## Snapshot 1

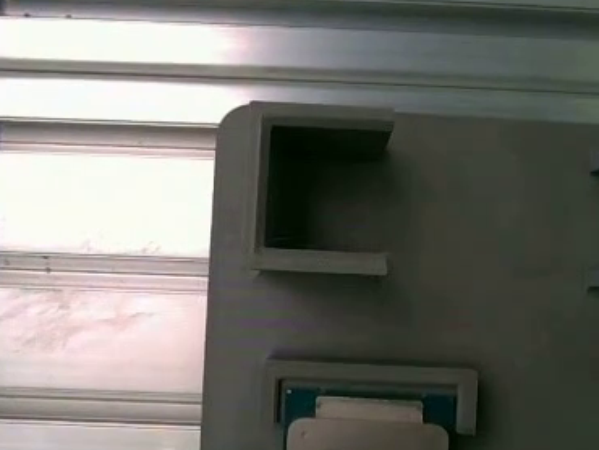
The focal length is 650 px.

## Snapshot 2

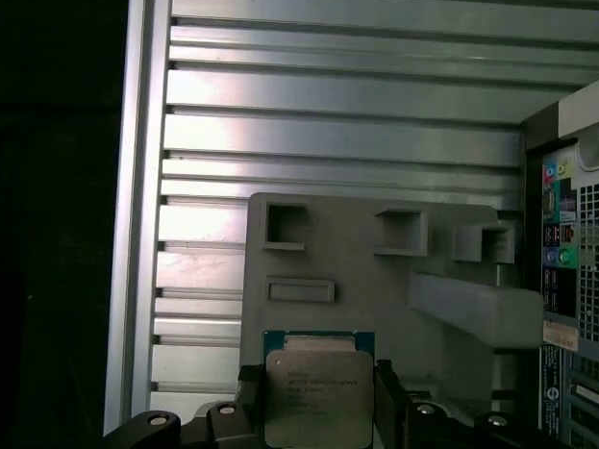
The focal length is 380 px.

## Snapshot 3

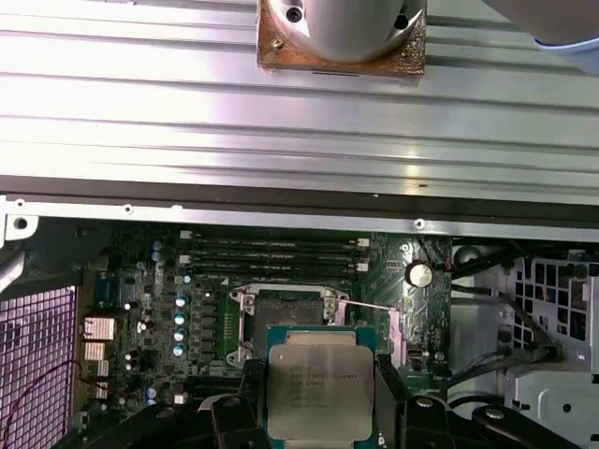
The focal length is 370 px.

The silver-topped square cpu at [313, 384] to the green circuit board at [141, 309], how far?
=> Around 8.6 inches.
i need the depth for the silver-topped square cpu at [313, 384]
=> I'd say 5.9 inches.
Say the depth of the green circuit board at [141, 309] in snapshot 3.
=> Estimated at 12.5 inches.
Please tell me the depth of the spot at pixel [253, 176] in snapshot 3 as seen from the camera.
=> 13.7 inches.
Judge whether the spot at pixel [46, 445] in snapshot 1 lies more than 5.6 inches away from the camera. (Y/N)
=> Y
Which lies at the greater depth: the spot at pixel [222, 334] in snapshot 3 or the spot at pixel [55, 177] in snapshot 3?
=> The spot at pixel [222, 334] in snapshot 3, by depth.
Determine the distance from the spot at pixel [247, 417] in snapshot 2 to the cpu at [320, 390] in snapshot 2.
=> Approximately 1.8 inches.
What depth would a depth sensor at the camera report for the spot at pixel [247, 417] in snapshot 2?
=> 4.3 inches or so.
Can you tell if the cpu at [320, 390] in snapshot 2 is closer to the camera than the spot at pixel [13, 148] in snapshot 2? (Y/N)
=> Y
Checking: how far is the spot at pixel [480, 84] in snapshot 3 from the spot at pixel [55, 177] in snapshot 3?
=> Estimated: 14.5 inches.
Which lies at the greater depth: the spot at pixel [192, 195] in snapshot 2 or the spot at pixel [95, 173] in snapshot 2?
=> The spot at pixel [95, 173] in snapshot 2, by depth.
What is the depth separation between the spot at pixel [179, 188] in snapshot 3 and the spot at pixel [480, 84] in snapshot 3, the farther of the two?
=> My estimate is 7.4 inches.
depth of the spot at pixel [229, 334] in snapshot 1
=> It's roughly 7.2 inches from the lens.
